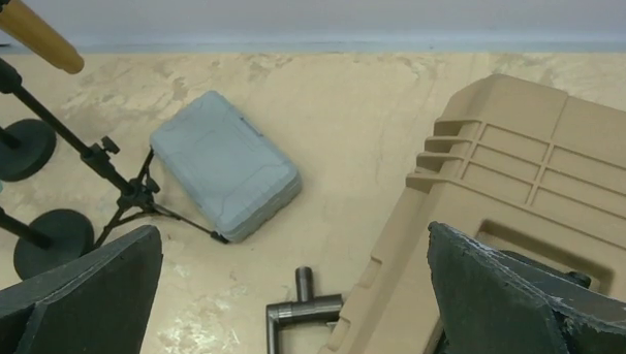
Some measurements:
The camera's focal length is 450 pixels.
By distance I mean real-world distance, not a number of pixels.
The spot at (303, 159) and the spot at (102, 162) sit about 24.6 centimeters from each other.
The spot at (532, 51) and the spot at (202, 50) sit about 49.1 centimeters from each other.
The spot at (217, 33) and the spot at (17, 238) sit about 42.7 centimeters from each other.
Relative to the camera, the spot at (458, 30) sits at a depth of 64.5 centimeters.
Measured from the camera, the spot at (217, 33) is 72.2 centimeters away.
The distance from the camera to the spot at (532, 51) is 62.5 centimeters.
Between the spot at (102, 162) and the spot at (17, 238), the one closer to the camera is the spot at (102, 162).
